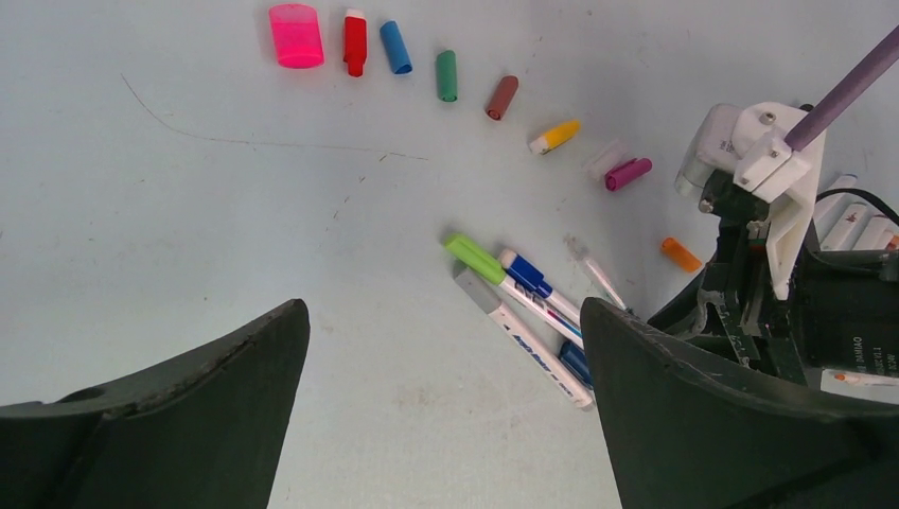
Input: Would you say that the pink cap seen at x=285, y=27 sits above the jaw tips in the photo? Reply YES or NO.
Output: YES
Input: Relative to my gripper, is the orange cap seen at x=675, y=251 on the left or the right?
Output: right
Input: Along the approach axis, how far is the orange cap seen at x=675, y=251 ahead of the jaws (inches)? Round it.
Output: 5 in
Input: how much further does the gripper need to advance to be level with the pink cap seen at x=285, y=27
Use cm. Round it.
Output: 18 cm
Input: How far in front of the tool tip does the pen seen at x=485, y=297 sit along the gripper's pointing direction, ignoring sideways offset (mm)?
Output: 75 mm
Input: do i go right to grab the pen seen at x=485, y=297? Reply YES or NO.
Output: YES
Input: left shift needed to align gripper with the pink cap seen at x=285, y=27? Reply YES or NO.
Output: YES
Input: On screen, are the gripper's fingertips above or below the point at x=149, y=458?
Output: above
